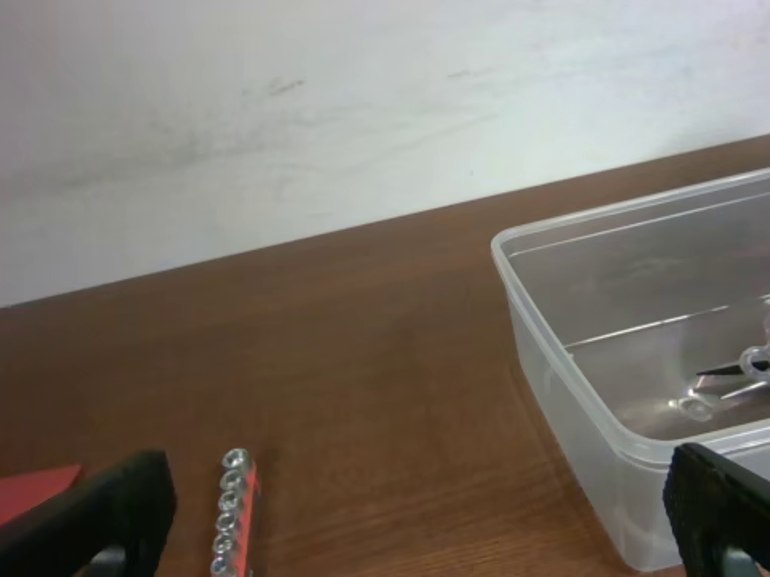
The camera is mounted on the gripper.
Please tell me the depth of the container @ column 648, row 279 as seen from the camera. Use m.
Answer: 0.354
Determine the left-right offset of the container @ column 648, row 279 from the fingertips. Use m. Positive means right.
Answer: 0.154
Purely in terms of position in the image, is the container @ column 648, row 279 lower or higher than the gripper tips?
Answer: higher
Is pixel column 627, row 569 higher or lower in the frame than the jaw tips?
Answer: lower
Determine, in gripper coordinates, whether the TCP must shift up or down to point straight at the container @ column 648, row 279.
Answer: down
